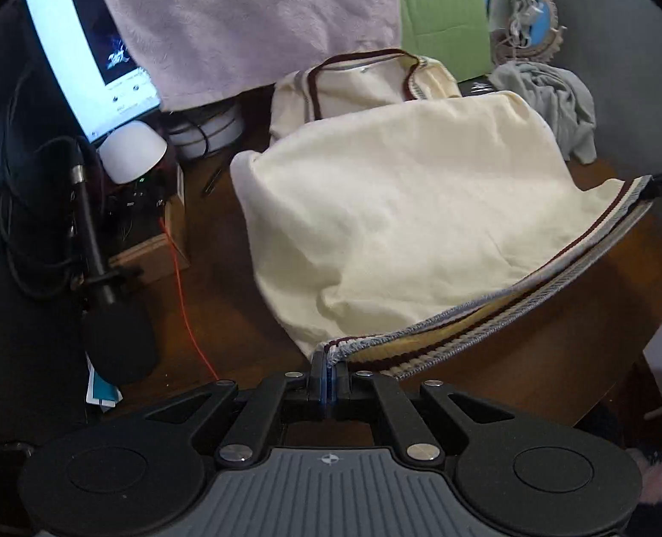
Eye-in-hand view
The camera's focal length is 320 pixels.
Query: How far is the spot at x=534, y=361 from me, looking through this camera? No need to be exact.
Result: 228 millimetres
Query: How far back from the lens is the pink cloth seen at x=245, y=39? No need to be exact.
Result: 262 millimetres
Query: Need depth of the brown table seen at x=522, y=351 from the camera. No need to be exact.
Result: 233 millimetres
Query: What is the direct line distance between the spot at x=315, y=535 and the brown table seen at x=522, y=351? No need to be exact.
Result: 261 millimetres
